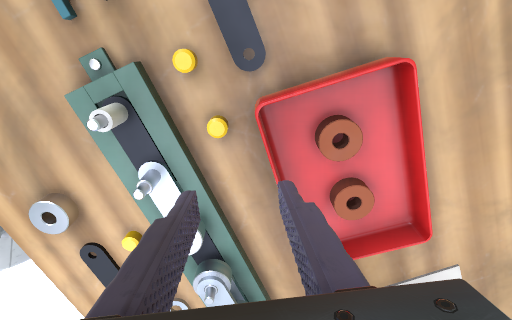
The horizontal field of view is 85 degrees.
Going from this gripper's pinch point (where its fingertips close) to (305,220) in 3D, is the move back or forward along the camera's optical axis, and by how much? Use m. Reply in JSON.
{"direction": "back", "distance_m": 0.068}

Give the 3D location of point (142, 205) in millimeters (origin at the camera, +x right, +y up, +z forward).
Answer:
(-114, -46, 281)

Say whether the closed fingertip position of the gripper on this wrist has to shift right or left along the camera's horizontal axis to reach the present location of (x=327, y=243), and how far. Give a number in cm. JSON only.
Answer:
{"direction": "right", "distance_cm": 4.2}

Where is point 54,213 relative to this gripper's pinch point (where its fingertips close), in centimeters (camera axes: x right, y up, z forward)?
(-18.9, -2.4, 7.6)

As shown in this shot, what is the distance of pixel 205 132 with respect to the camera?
10.63 inches

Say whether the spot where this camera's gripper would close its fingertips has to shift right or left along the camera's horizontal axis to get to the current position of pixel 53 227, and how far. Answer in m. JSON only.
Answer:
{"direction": "left", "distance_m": 0.195}

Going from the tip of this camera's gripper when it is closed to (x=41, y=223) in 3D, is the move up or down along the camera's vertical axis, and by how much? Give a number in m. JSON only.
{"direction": "down", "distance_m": 0.035}

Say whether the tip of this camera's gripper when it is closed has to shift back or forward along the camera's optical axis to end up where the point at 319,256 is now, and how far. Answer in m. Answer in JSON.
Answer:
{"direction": "back", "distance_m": 0.098}

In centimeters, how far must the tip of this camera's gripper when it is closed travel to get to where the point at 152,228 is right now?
7.3

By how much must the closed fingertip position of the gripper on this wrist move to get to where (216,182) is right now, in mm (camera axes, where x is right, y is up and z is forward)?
(-28, 7, 84)

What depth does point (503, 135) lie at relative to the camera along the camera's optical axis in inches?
10.70

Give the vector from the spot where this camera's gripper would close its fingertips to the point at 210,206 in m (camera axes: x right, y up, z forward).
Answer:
(-0.033, -0.017, 0.076)

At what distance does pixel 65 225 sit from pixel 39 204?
0.103 ft

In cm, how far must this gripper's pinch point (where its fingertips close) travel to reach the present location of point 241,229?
11.6

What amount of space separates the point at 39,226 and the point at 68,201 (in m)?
0.037

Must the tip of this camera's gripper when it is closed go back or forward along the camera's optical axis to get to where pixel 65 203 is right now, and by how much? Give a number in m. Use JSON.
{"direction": "forward", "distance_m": 0.081}

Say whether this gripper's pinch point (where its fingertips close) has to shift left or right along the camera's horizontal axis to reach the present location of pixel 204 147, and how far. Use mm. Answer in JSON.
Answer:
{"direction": "left", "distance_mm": 38}

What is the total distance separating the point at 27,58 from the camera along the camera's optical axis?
0.245 m

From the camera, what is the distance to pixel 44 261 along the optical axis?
32.8cm

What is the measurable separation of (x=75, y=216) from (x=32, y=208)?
0.038 metres
